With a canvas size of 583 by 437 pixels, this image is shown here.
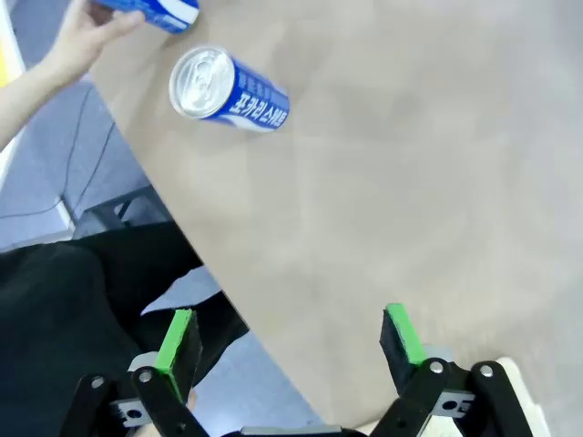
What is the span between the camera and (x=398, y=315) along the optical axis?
0.399 ft

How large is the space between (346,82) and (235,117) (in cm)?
13.0

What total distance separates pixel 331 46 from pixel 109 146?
58.41 inches

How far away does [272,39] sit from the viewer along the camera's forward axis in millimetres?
312

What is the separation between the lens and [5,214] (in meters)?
1.866

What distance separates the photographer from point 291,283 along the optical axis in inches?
13.92

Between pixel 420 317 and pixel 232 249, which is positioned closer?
pixel 420 317

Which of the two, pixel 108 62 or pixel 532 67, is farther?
pixel 108 62

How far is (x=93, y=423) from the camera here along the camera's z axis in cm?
6.8

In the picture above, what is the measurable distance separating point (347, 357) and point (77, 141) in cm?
177.9

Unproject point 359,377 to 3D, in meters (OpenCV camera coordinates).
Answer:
(0.081, 0.178, 0.350)

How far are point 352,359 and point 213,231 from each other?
0.705 feet

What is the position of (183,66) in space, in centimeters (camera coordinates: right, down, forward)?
(-7.6, -11.3, 21.0)

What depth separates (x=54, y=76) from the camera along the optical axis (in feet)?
0.819

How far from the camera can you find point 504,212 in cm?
27.9

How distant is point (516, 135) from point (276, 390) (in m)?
1.465

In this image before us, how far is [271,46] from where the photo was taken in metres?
0.315

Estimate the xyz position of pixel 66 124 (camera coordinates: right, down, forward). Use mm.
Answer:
(-1269, -567, 1512)

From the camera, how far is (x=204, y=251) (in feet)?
1.237

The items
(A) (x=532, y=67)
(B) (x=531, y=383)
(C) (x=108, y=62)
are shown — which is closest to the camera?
(A) (x=532, y=67)

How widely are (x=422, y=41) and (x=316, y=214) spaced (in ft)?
0.681

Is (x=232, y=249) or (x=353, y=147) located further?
(x=232, y=249)

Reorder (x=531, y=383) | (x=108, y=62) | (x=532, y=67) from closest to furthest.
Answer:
(x=532, y=67) → (x=531, y=383) → (x=108, y=62)
